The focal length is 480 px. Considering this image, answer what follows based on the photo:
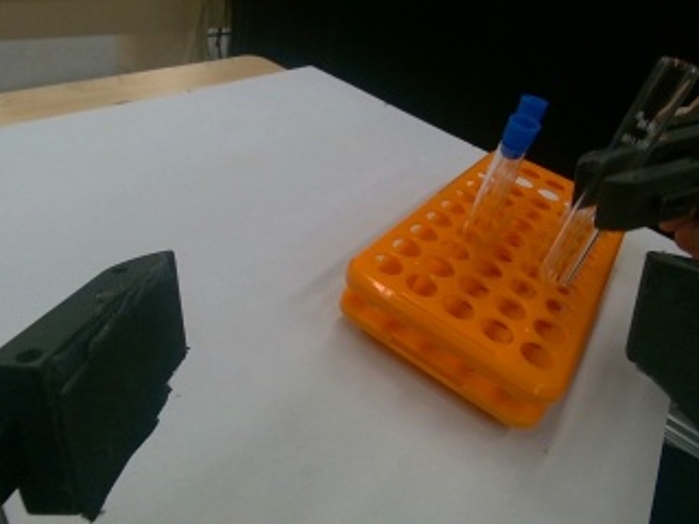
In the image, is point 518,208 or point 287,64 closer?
point 518,208

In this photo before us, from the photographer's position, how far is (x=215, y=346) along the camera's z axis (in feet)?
0.84

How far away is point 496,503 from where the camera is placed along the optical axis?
0.22 m

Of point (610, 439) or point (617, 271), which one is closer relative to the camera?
point (610, 439)

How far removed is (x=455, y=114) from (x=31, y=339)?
1.22 m

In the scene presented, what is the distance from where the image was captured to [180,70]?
0.58 m

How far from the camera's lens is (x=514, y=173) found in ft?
0.86

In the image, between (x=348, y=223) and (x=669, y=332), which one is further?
(x=348, y=223)

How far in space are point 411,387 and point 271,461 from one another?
0.09m

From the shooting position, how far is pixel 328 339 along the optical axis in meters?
0.28

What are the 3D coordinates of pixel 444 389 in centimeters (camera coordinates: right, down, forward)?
(5.4, 7.2, 26.6)

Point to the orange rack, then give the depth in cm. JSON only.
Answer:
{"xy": [481, 326], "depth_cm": 24.3}

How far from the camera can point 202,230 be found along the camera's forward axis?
1.082 ft

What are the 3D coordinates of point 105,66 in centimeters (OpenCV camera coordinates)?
(-103.7, -83.4, 202.3)

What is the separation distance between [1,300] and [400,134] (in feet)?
1.29

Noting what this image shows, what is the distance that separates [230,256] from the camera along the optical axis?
315 millimetres

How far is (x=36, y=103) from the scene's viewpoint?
1.473ft

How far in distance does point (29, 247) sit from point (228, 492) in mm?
194
